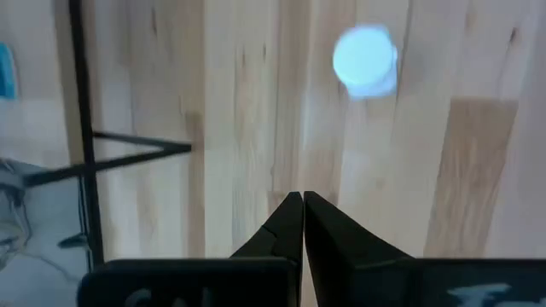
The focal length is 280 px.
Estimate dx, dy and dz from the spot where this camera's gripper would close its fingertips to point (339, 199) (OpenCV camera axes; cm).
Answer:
(5.8, 2.7, 18.2)

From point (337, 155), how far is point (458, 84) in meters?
0.121

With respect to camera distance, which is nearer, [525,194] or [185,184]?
[525,194]

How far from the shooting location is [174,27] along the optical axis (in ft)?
1.114

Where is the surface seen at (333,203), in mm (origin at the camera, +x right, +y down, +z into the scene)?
(62, 50, 295)

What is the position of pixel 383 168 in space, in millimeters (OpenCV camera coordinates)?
(104, 11, 267)

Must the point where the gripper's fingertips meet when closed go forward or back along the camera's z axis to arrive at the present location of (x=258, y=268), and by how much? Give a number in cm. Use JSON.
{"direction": "back", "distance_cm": 7.4}

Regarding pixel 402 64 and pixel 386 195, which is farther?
pixel 386 195

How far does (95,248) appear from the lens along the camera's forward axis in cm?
49.1

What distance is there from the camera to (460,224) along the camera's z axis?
0.248m

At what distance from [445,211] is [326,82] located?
165 millimetres

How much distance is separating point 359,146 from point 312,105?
0.207ft

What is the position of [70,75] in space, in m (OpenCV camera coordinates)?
(-0.167, -0.066, 0.223)

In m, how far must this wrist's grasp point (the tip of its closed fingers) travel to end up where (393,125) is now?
0.184

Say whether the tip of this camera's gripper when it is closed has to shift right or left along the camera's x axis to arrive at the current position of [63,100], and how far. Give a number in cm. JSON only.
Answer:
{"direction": "left", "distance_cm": 18.2}

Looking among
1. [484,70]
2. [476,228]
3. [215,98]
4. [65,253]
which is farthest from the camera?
[65,253]

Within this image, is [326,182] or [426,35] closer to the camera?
[426,35]

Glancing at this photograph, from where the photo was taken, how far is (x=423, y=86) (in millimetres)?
241

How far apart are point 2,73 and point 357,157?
32.4 centimetres

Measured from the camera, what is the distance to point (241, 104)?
320 mm

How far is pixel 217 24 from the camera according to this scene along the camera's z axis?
31.4cm

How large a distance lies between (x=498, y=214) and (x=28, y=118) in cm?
42.0

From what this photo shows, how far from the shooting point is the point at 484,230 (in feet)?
0.791

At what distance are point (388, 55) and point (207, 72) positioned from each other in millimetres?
222

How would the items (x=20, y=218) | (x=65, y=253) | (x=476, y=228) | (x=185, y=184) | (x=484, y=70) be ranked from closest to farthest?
(x=484, y=70)
(x=476, y=228)
(x=185, y=184)
(x=65, y=253)
(x=20, y=218)

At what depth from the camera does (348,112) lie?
0.891 feet

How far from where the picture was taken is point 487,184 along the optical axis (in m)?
0.234
